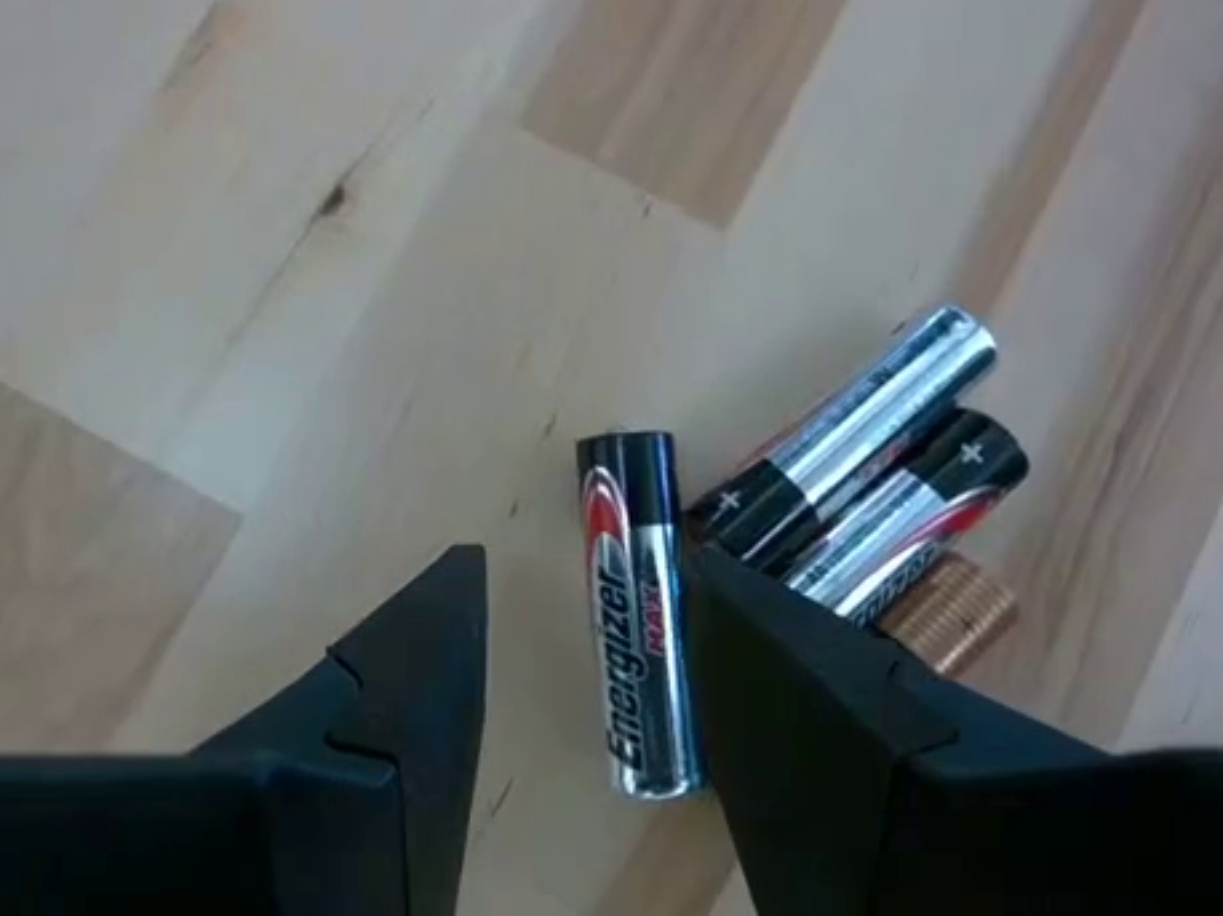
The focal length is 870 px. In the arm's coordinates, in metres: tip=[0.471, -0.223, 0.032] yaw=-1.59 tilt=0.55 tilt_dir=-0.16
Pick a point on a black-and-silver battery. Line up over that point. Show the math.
Black-and-silver battery: at (634, 610)
Where the gripper would land: (556, 599)
Offset right in the image ≈ 0.009 m
Offset up in the image ≈ -0.002 m
Image right, in the arm's axes = (cos(yaw), sin(yaw)) = (cos(-1.59), sin(-1.59)) = (-0.019, -1.000)
Image up, in the arm's axes = (-sin(yaw), cos(yaw)) = (1.000, -0.019)
Move = offset right * image right + offset up * image up = 0.009 * (-0.019, -1.000) + (-0.002) * (1.000, -0.019) = (-0.002, -0.009) m
Goal = tip + move = (0.471, -0.223) + (-0.002, -0.009) = (0.469, -0.232) m
Distance to move = sqrt((-0.002)^2 + (-0.009)^2) = 0.009 m
Already lined up (within 0.02 m)? 0.009 < 0.02, so yes
